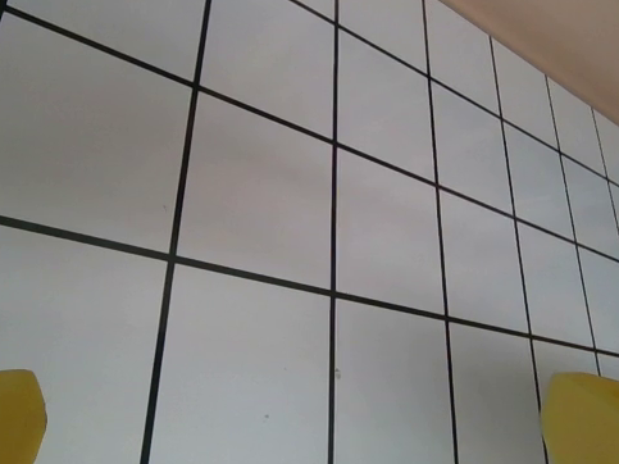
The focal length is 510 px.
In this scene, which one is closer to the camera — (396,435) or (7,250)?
(7,250)

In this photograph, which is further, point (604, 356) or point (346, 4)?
point (604, 356)

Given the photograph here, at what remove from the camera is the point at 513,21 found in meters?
0.531

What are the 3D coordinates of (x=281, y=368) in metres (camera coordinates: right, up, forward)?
(-0.015, -0.070, 0.264)

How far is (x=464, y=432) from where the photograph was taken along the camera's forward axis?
334 mm

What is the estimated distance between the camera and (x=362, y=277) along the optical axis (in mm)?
316

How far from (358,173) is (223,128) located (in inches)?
3.95

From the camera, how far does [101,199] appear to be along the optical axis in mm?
229

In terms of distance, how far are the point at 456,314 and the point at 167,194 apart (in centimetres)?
22.0

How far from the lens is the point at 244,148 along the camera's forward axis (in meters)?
0.287

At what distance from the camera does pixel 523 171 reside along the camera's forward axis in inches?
18.70

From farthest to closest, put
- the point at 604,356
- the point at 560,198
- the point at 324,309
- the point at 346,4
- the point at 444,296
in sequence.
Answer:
the point at 560,198
the point at 604,356
the point at 346,4
the point at 444,296
the point at 324,309

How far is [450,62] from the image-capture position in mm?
451

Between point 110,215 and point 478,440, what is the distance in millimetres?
271

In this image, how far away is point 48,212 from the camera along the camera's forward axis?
213 millimetres

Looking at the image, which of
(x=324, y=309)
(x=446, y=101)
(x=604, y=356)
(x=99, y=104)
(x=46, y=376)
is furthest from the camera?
(x=604, y=356)

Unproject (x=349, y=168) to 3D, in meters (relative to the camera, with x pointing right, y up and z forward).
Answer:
(0.026, 0.042, 0.335)

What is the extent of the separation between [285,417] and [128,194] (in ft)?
0.442

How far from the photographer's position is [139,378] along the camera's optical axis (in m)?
0.219

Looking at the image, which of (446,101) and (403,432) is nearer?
(403,432)

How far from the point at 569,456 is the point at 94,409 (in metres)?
0.182

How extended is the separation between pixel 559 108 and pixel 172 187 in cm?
47.9

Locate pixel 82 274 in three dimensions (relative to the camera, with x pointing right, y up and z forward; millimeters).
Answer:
(-98, -19, 216)
